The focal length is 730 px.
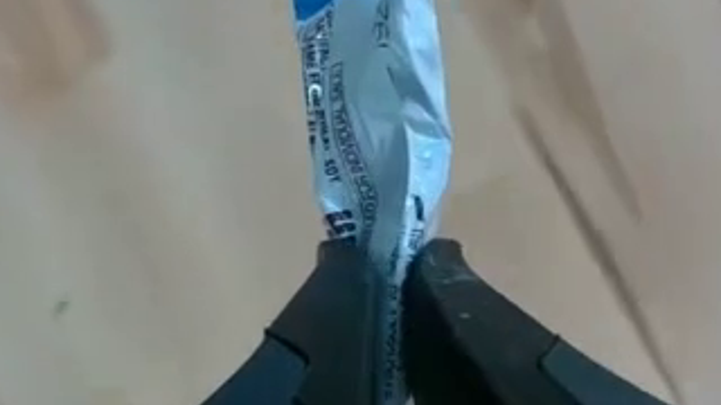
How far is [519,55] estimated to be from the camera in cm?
18.5

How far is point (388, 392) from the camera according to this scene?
0.10m

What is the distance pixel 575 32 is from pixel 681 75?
27 millimetres

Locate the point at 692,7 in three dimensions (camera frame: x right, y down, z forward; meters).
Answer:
(0.080, -0.047, 0.177)

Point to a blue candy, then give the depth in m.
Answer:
(372, 77), 0.106 m

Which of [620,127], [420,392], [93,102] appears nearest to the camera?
[420,392]

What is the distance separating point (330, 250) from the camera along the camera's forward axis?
0.10 m

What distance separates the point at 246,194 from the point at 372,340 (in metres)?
0.12

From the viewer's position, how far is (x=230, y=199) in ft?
0.66

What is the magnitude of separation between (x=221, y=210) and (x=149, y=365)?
5.0 cm

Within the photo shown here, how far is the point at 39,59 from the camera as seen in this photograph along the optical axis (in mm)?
209

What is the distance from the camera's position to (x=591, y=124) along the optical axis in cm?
18.4

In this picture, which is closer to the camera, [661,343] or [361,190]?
[361,190]

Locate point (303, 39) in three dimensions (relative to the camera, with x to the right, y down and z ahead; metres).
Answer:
(-0.009, -0.026, 0.114)

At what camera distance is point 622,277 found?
18.5cm

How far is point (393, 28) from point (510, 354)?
0.05 m

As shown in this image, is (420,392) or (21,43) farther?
(21,43)

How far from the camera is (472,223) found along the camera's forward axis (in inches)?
7.51
